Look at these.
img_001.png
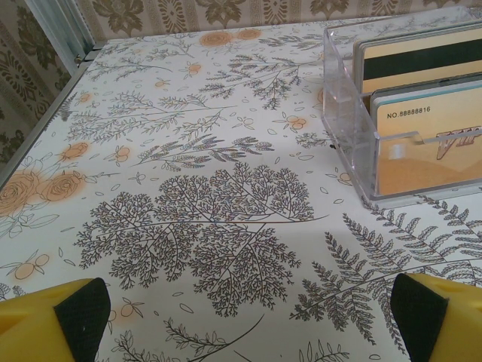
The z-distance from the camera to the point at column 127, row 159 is 0.238 m.
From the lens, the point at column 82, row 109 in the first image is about 0.292 m away.
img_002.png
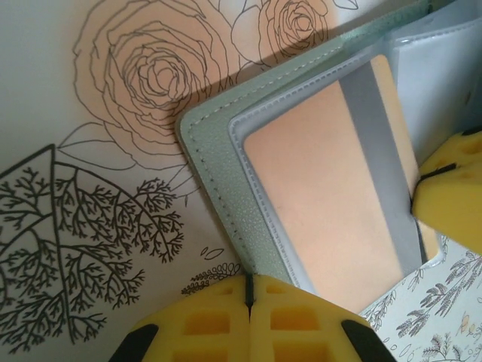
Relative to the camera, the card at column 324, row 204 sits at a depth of 0.098 m.
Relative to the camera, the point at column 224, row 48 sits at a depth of 0.075 m.
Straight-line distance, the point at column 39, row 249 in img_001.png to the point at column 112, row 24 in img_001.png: 0.350 m.
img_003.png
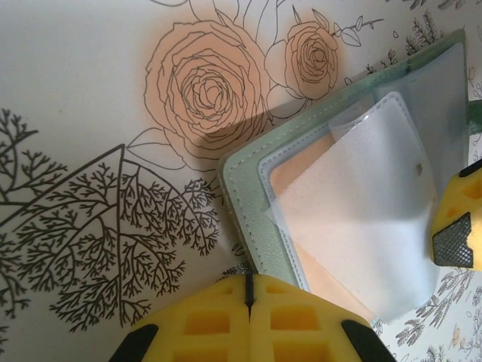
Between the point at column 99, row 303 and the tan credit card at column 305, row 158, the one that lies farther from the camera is the tan credit card at column 305, row 158.
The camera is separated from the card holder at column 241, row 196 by 0.088 m.
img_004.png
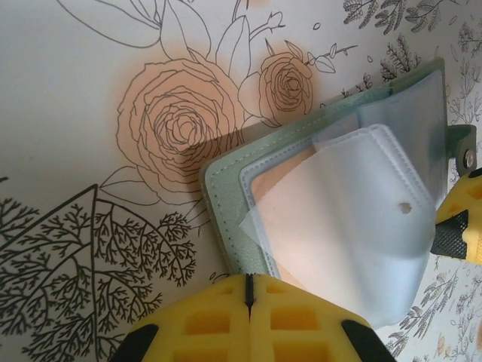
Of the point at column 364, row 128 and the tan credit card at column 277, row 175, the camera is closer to the tan credit card at column 277, row 175.
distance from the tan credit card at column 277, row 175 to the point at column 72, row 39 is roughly 0.067 m
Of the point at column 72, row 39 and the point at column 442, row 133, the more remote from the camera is the point at column 442, row 133.
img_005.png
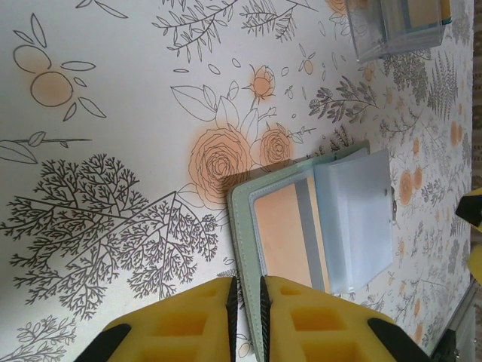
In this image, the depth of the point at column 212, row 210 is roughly 0.146 m.
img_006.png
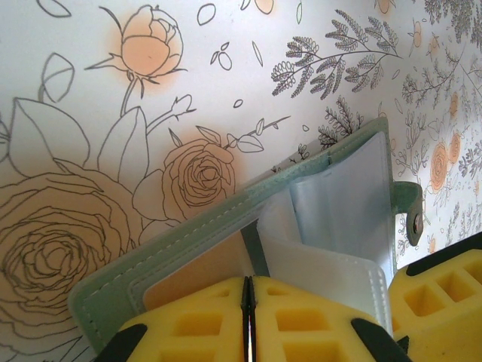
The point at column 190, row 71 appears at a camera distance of 0.084 m.
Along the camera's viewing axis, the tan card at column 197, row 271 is 0.090 m out.
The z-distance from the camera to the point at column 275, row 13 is 0.103 m.
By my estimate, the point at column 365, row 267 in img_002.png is 0.116 m from the camera.
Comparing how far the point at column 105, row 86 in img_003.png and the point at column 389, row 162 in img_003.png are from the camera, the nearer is the point at column 105, row 86 in img_003.png.
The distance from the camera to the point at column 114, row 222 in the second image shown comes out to 0.070 m.
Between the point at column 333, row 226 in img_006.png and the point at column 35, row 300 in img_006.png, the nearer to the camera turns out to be the point at column 35, row 300 in img_006.png.
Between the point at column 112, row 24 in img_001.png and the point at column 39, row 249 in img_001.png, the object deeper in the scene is the point at column 112, row 24 in img_001.png.
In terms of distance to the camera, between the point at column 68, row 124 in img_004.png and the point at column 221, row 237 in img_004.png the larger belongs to the point at column 221, row 237 in img_004.png.
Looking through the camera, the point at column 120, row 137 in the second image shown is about 0.067 m away.
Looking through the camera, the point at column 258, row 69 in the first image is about 0.302 m away.
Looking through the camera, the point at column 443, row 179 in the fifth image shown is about 0.431 m away.
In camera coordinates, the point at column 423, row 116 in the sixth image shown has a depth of 0.201 m.
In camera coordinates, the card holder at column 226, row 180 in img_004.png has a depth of 0.087 m.
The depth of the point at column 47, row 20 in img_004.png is 0.064 m.
